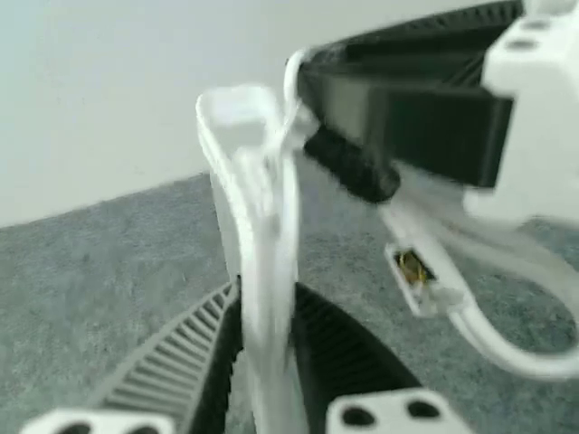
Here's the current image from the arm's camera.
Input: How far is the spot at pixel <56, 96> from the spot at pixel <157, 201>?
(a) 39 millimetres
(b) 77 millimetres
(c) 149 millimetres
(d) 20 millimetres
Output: c
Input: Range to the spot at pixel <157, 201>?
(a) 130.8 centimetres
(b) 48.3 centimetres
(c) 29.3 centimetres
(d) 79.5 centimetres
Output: b
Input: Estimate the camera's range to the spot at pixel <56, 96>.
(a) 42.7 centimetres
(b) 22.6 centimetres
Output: a
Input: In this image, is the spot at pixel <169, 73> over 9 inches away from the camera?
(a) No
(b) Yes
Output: b
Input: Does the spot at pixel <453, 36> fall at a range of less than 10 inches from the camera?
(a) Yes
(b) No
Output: a
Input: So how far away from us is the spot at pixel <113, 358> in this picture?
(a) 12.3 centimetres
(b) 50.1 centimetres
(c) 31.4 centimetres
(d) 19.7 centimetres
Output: c
